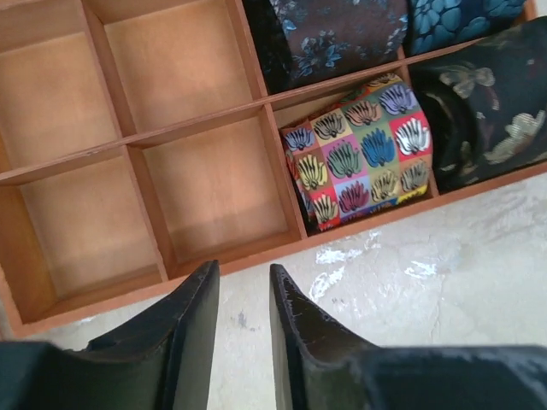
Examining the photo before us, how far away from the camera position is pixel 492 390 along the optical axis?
31mm

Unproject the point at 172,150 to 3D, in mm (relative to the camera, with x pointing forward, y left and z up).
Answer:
(250, 69, 37)

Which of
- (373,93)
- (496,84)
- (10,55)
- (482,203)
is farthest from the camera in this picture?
(482,203)

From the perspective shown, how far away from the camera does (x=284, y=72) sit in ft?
0.677

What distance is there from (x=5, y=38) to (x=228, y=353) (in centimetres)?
25.0

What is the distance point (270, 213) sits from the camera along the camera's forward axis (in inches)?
10.21

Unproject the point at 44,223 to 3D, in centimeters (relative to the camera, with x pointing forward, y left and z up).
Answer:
(24.0, 15.3, -1.2)

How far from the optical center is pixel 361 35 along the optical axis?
190 millimetres

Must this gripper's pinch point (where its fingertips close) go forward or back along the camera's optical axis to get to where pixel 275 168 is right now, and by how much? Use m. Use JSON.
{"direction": "forward", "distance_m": 0.090}

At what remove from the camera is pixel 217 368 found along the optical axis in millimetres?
266

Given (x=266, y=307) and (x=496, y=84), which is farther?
(x=266, y=307)

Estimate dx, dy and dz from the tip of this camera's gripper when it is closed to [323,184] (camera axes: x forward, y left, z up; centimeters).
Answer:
(5.1, -3.9, 3.6)

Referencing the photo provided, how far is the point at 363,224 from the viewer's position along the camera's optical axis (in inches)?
8.68

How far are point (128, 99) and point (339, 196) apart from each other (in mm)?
154

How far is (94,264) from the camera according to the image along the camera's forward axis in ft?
0.815

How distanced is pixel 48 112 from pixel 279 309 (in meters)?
0.222

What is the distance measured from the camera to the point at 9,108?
0.764ft

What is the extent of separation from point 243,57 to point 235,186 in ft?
0.282

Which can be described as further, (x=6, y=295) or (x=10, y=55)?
(x=10, y=55)

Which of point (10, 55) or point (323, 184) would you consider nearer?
point (323, 184)

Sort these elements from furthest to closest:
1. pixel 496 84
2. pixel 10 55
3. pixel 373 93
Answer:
1. pixel 10 55
2. pixel 373 93
3. pixel 496 84

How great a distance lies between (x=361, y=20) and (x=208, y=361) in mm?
173

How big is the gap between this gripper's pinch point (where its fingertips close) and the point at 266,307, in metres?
0.129

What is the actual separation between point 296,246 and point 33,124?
18.9 centimetres

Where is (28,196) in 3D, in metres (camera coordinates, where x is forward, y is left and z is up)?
(0.237, 0.162, 0.006)

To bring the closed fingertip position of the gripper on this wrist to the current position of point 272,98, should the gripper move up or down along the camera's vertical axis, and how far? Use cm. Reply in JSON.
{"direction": "up", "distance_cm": 8.5}

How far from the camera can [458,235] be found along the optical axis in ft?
0.930
